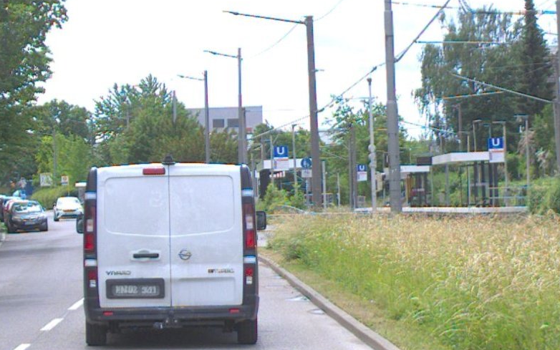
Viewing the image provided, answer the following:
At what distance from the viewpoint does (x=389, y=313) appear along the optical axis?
97.4 ft

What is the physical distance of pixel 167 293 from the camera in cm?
2488

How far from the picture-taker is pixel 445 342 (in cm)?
2361

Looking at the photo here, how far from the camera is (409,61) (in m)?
68.4

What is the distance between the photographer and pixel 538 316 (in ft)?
61.2

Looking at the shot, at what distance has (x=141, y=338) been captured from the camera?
1053 inches

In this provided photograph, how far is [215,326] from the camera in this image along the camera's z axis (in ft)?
84.5

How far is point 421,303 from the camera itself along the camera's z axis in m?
29.6

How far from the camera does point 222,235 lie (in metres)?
24.9
